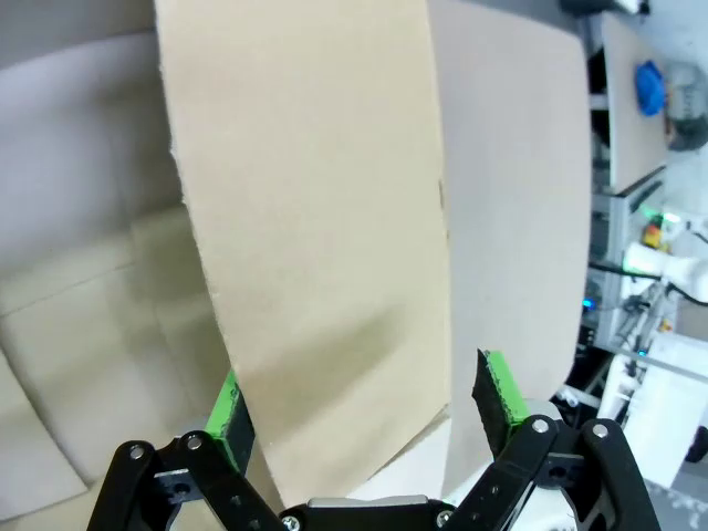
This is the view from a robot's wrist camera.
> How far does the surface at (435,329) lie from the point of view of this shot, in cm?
18.1 centimeters.
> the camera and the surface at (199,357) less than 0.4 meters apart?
Yes.
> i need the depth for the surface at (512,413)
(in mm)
102 millimeters.
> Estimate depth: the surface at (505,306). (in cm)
43.9 centimeters.
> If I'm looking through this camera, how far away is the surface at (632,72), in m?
0.982 meters.
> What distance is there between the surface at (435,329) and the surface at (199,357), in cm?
13.9 centimeters.
